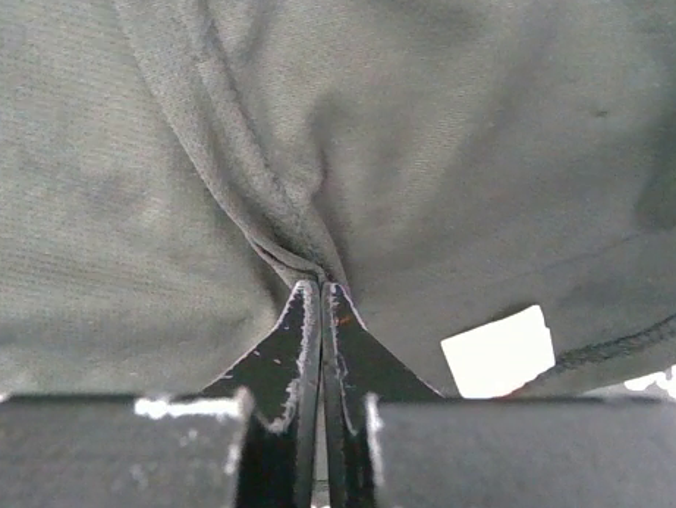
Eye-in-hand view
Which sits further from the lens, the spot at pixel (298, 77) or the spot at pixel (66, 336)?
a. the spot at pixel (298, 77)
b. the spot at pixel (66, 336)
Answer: b.
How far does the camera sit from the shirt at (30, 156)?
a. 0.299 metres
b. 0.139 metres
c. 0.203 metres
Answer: b.
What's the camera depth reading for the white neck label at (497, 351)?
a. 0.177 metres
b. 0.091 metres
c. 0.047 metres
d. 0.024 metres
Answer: a.
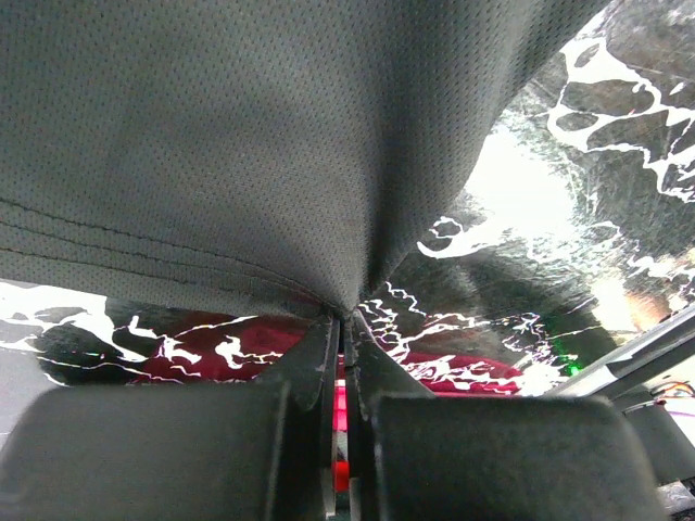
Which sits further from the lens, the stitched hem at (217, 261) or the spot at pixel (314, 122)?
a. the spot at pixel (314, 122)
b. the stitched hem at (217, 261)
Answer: b.
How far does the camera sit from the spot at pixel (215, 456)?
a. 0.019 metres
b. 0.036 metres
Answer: b.
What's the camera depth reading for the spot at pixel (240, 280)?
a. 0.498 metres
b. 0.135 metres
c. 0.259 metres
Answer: b.
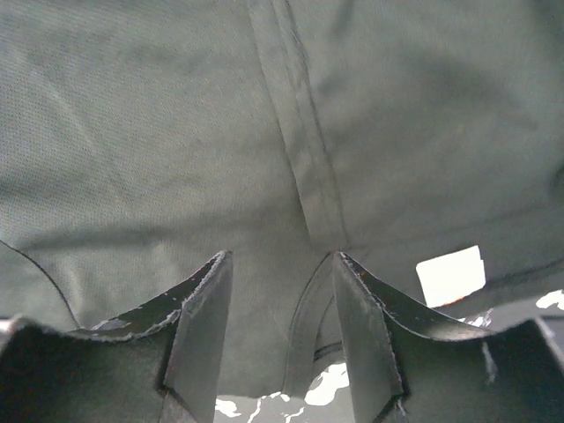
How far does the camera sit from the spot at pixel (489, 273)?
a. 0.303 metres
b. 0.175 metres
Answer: b.
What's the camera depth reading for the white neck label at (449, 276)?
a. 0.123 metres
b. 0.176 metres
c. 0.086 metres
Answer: b.
